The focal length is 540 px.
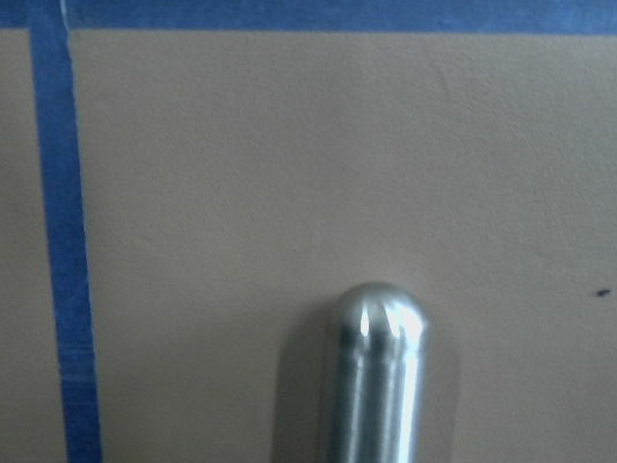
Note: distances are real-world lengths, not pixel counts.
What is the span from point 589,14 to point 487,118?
0.032m

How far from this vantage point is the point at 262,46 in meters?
0.127

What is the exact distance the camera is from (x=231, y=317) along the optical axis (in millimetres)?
139

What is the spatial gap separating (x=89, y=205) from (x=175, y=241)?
0.023 m

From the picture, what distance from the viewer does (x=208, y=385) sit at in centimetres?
14.3

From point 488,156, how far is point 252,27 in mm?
64

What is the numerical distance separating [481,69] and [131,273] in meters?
0.099

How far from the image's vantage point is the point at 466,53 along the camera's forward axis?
127 mm

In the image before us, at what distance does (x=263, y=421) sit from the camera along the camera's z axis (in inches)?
5.68

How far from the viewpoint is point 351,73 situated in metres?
0.128

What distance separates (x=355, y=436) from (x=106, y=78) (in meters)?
0.106

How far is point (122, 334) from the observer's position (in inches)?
5.52

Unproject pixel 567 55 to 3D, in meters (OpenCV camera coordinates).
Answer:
(0.061, -0.041, 0.127)

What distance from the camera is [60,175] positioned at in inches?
5.24

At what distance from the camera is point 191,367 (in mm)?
142

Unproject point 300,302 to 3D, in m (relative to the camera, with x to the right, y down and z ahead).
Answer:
(-0.002, 0.018, 0.138)

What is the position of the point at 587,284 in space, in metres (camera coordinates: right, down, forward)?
(0.071, 0.014, 0.136)

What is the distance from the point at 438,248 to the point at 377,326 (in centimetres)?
2.5
